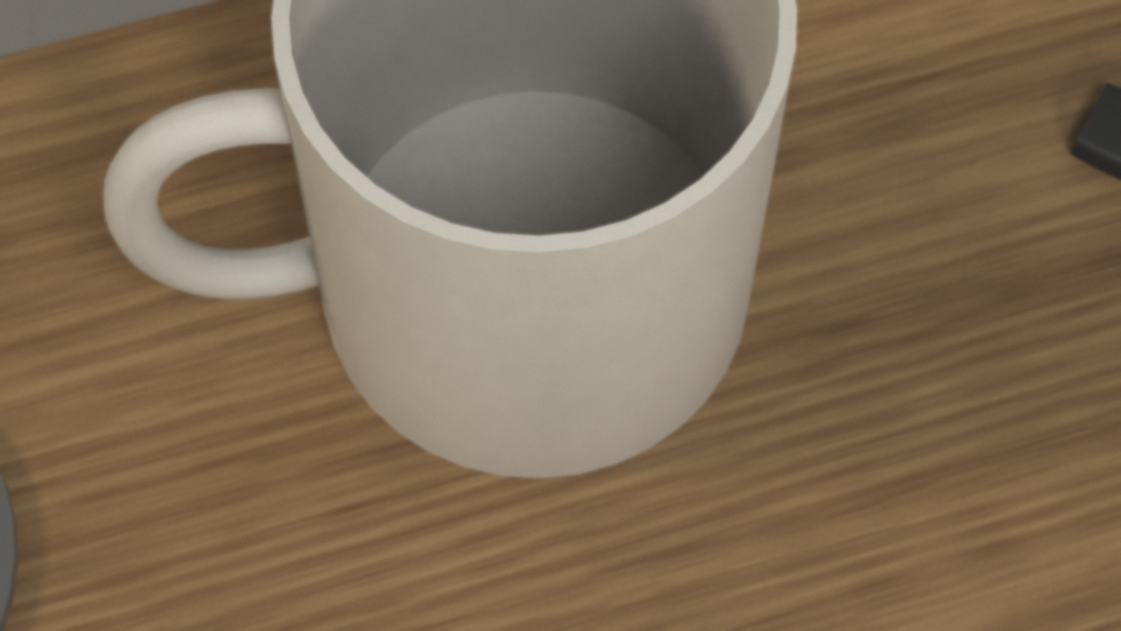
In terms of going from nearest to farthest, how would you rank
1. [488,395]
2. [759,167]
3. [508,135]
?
[759,167], [488,395], [508,135]

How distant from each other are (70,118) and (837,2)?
171mm

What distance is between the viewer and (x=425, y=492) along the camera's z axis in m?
0.523

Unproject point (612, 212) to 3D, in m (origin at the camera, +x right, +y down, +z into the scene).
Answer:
(0.011, -0.022, 0.544)

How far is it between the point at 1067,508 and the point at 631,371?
10.3 cm

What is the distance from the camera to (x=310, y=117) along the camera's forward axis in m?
0.433

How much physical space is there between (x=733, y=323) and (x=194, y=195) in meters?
0.123

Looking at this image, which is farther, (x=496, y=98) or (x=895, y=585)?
(x=496, y=98)

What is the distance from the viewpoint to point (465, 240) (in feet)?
1.392

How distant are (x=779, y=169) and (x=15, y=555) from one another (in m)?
0.180

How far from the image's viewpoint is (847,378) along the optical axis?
534 mm

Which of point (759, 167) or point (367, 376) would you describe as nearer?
point (759, 167)

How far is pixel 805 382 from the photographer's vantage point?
1.750 feet

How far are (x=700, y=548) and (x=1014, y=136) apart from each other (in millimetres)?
117

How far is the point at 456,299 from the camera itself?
1.465 feet

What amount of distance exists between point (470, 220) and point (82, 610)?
114 millimetres

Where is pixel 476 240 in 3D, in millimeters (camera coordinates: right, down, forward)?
(-14, -12, 424)

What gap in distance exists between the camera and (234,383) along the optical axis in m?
0.532

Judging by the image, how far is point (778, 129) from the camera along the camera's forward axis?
44.9 centimetres

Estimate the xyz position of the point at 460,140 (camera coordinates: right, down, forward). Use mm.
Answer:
(-21, -38, 551)

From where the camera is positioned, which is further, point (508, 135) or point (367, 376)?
point (508, 135)

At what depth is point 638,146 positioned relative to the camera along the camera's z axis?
55.0 cm

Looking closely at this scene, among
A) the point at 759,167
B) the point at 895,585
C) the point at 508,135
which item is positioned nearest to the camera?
the point at 759,167
